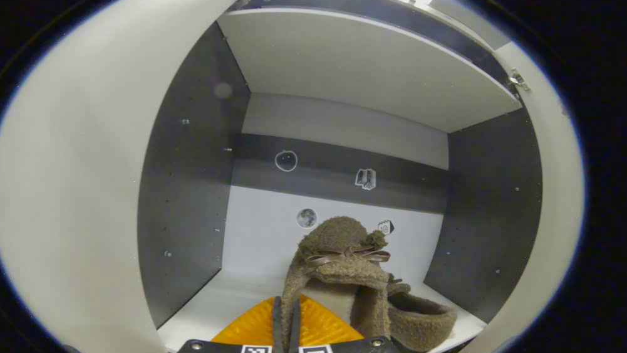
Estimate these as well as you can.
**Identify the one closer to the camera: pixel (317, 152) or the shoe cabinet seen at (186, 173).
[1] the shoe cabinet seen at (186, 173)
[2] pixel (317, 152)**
1

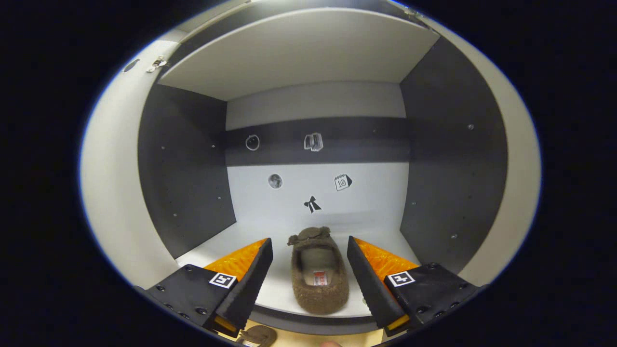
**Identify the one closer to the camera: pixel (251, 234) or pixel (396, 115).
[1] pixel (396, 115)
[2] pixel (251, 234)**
1

